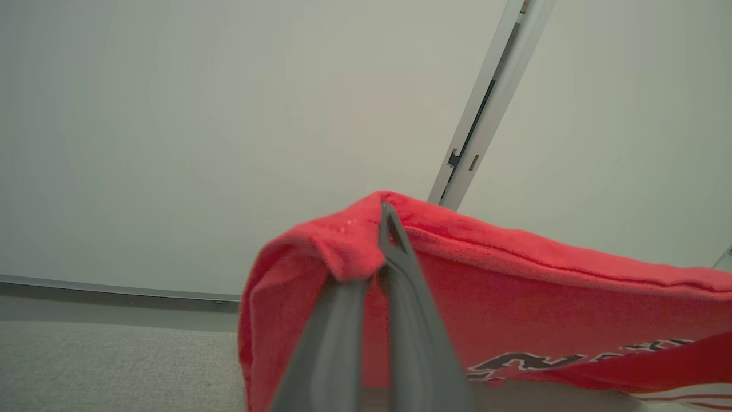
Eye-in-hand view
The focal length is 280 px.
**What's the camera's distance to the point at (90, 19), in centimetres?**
35.9 centimetres

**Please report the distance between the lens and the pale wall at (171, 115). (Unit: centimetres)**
43.1 centimetres

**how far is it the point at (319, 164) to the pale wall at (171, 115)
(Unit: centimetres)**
24.5 centimetres

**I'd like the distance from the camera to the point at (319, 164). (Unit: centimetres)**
50.5 centimetres

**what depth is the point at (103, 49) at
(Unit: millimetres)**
377 millimetres

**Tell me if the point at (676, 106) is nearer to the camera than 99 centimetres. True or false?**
true

